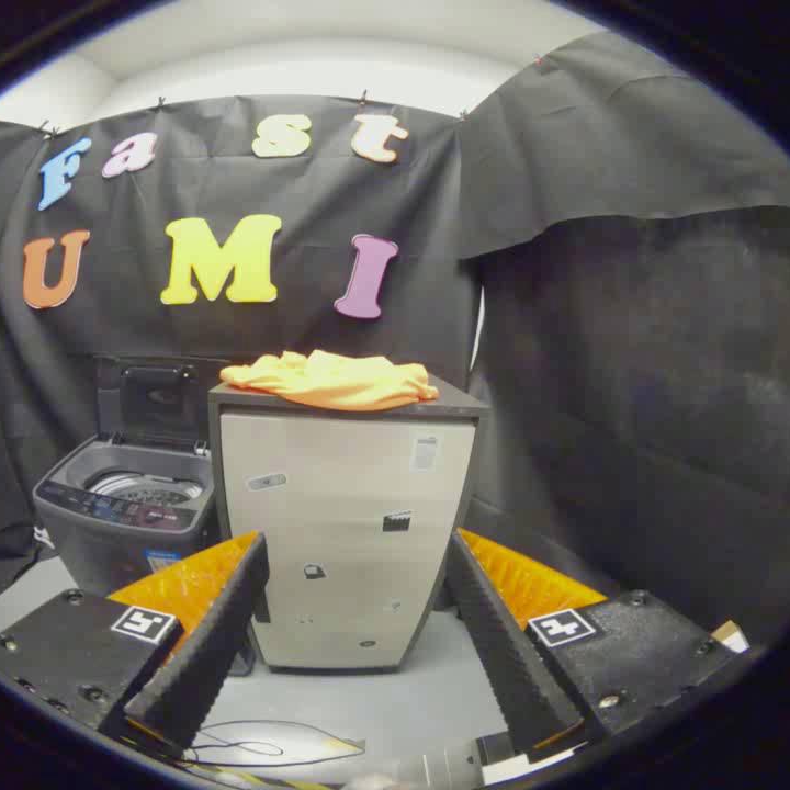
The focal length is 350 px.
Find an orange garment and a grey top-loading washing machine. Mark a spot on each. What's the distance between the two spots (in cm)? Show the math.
Orange garment: at (331, 379), depth ~ 44.8 cm
Grey top-loading washing machine: at (121, 516), depth ~ 42.5 cm
Difference across the image ~ 41.7 cm
Depth difference = 44.8 - 42.5 = 2.3 cm
Straight-line distance = sqrt(difference across the image**2 + depth difference**2) = sqrt(41.7**2 + 2.3**2) = 41.8 cm
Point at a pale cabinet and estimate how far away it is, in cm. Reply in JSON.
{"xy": [346, 527], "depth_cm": 48.5}
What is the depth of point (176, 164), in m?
0.772
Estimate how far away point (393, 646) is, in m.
0.602
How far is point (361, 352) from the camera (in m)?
1.079
